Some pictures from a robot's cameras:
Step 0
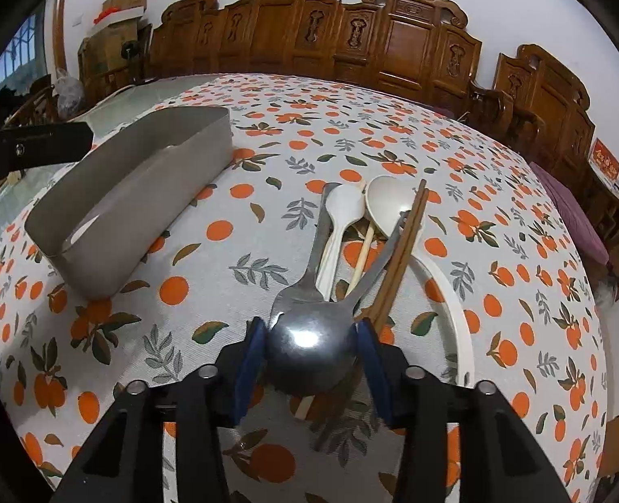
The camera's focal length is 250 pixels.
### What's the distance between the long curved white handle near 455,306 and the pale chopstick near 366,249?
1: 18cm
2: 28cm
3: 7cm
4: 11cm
3

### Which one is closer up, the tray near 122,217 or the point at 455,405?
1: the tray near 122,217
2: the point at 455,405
2

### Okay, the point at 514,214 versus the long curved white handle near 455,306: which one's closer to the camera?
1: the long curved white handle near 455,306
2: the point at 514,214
1

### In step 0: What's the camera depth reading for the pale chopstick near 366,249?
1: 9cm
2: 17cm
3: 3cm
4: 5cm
2

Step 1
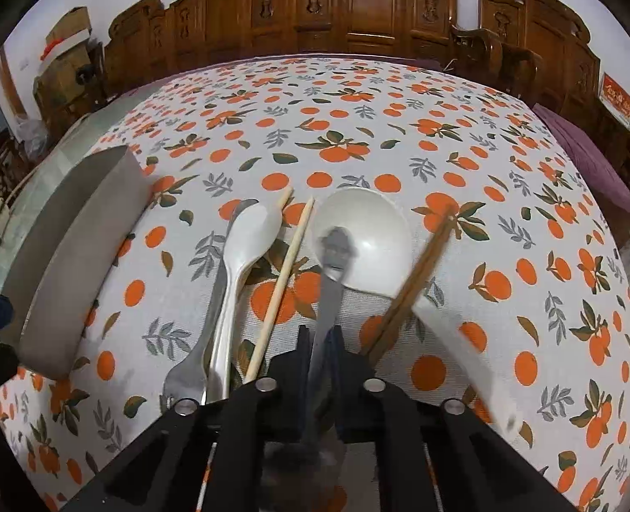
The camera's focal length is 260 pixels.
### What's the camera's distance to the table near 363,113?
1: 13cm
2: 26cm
2

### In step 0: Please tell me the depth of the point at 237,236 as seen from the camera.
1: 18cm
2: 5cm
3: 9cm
1

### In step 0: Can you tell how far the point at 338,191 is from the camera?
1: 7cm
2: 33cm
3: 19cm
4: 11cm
3

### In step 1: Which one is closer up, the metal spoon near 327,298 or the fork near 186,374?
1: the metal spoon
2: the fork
2

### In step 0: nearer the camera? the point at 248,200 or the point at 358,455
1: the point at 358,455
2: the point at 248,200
1

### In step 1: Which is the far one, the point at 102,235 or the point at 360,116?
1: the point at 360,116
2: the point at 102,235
1

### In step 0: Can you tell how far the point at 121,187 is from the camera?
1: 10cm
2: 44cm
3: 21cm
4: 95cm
3

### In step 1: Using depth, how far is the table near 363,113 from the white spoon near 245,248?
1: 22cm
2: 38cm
1

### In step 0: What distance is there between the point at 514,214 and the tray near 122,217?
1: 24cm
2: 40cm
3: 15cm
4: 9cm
2

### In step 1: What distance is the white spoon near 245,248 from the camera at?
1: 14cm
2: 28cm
1

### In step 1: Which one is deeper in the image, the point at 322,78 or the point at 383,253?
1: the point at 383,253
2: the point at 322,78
2

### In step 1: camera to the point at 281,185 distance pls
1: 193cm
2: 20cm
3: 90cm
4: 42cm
2

